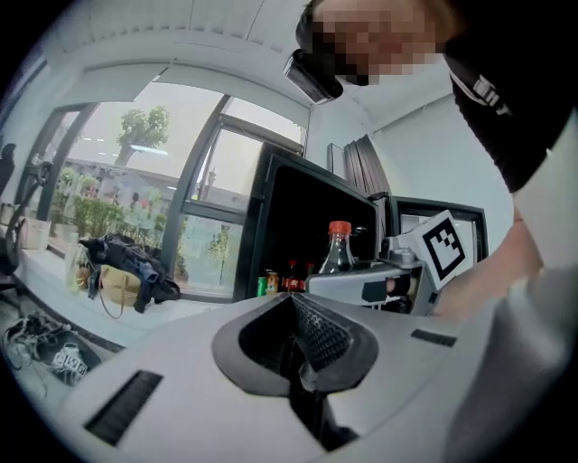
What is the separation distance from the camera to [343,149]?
3.434 feet

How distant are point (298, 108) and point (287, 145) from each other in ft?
1.784

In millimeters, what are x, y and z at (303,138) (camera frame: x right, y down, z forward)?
(150, -959, 1286)

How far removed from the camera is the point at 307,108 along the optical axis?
1298 mm

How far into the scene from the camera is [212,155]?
94.8cm

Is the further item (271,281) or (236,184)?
(236,184)

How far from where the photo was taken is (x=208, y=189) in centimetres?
92.8

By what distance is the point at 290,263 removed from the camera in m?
0.459

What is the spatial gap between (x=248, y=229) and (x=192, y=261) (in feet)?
3.089

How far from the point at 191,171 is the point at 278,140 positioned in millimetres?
821

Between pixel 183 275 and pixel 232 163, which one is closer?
pixel 183 275

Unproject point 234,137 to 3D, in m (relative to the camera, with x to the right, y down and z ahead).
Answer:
(-0.491, -0.815, 1.034)

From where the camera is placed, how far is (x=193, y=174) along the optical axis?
82.5 centimetres

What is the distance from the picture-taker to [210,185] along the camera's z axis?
3.078 ft

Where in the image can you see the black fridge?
(298,203)

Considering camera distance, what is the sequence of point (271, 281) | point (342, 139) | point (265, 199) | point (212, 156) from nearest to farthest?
1. point (265, 199)
2. point (271, 281)
3. point (212, 156)
4. point (342, 139)

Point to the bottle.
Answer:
(339, 250)

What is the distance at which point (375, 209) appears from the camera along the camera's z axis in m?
0.357

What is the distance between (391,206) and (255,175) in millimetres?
350
